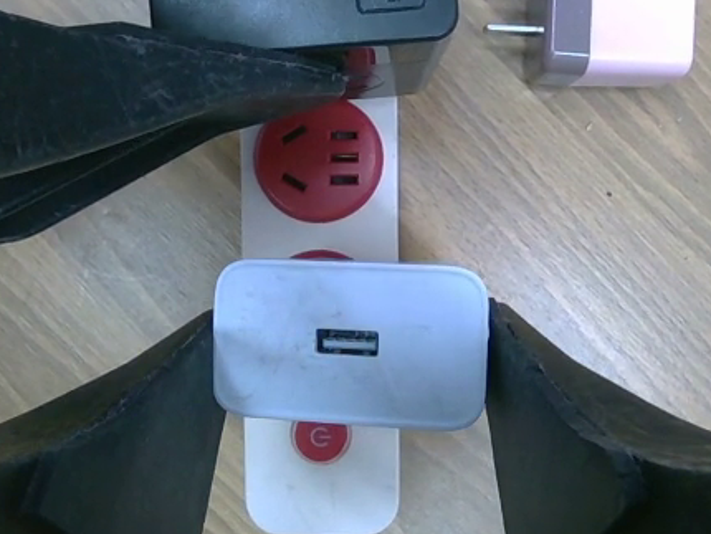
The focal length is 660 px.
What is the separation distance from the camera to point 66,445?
7.8cm

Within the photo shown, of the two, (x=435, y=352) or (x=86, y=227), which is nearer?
(x=435, y=352)

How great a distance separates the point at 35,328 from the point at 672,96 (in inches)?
8.92

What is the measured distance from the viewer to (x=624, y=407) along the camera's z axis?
0.087 m

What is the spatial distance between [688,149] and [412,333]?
13.8cm

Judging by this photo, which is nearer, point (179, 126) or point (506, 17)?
point (179, 126)

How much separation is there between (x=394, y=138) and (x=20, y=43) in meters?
0.128

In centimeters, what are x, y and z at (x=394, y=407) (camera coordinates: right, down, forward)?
(0.8, 2.7, 12.9)

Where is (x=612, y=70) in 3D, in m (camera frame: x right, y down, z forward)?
(0.075, -0.058, 0.186)

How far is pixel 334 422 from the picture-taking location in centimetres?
13.1

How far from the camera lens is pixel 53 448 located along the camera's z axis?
76 millimetres

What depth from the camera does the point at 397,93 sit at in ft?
0.582

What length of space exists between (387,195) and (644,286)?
0.093 metres

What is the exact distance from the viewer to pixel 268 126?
185 millimetres

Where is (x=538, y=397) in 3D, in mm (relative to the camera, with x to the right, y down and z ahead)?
(27, 19, 97)

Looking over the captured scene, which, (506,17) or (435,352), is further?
(506,17)

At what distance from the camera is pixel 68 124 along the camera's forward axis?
0.260 ft

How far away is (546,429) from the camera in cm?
9.3

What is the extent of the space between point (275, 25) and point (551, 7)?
3.90 inches

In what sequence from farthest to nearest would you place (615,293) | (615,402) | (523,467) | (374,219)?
1. (615,293)
2. (374,219)
3. (523,467)
4. (615,402)

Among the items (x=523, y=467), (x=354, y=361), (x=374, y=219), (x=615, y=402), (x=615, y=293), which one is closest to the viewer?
(x=615, y=402)

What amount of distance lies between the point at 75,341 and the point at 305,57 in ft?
0.476

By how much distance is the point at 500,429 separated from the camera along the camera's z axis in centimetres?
12.9
